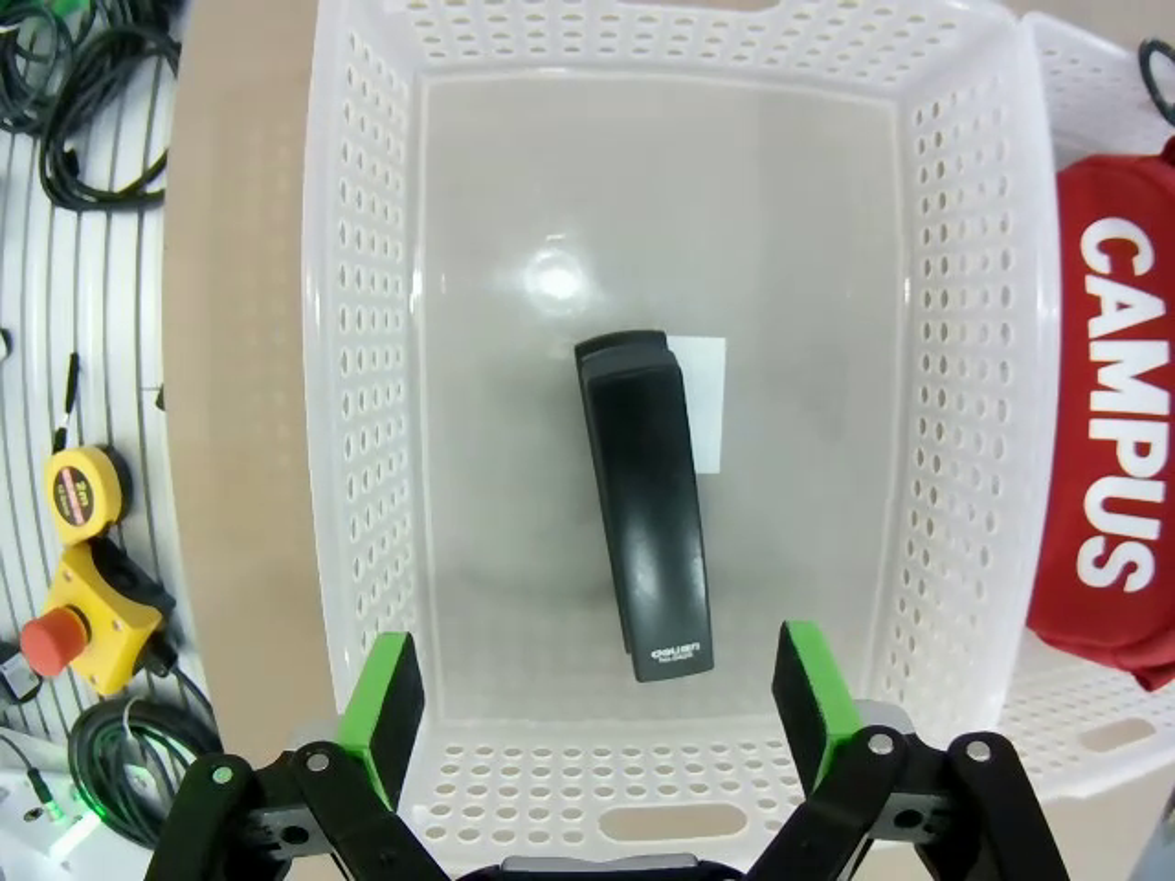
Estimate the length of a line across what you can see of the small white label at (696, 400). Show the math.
Physical span ≈ 5.0 cm
Edge pixels: (696, 336), (696, 472)
Span in pixels = 472 - 336 = 136 px
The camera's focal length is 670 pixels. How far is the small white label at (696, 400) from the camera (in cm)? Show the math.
Distance = focal length × physical span / span in pixels = 670 × 5.0 / 136 = 24.6 cm
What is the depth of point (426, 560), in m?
0.25
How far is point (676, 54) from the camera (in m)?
0.20
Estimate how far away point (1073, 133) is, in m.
0.21
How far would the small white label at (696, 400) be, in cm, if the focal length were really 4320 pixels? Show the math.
Distance = focal length × physical span / span in pixels = 4320 × 5.0 / 136 = 158.8 cm
